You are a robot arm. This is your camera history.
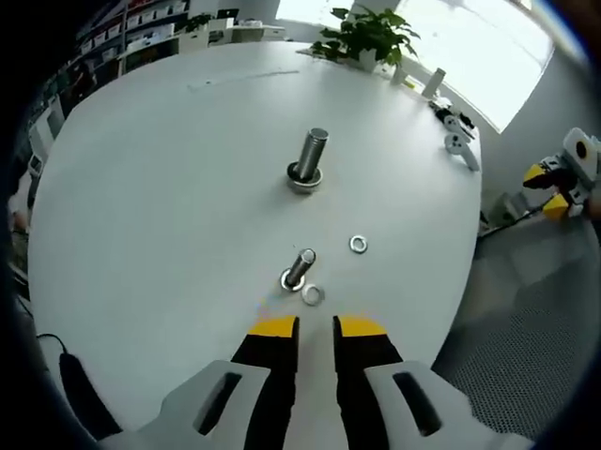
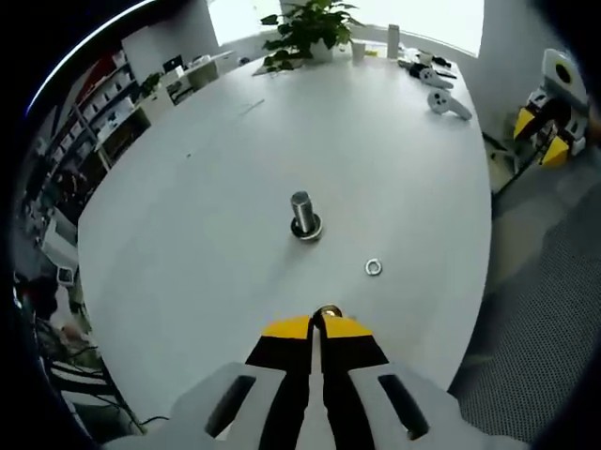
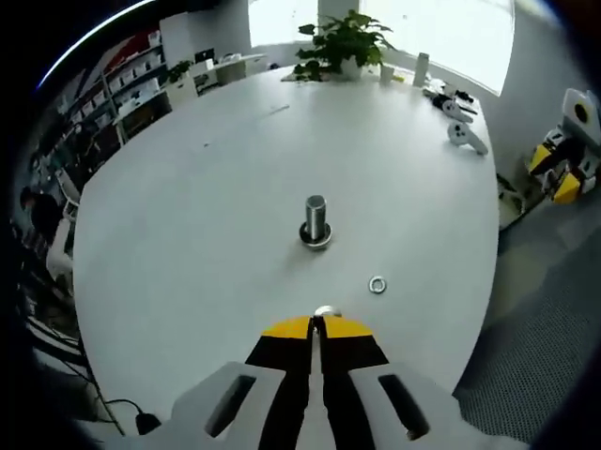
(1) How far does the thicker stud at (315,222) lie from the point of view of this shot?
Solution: 0.193 m.
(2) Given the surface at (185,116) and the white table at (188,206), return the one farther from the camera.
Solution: The surface at (185,116).
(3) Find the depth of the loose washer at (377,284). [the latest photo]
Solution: 0.201 m.
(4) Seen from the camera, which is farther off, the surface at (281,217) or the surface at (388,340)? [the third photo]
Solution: The surface at (281,217).
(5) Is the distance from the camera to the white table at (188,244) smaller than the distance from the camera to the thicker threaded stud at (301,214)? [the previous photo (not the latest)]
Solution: No.
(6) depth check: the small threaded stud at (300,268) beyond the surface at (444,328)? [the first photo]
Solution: No.
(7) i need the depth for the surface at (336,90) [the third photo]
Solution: 0.582 m.
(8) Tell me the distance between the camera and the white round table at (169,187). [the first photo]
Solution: 0.168 m.
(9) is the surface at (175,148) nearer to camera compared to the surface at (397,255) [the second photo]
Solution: No.
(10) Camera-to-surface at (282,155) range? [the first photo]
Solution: 0.229 m.
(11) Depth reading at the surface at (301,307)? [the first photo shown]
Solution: 0.150 m.
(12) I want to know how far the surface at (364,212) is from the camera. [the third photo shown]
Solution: 0.258 m.
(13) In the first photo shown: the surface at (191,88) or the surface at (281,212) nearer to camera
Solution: The surface at (281,212).
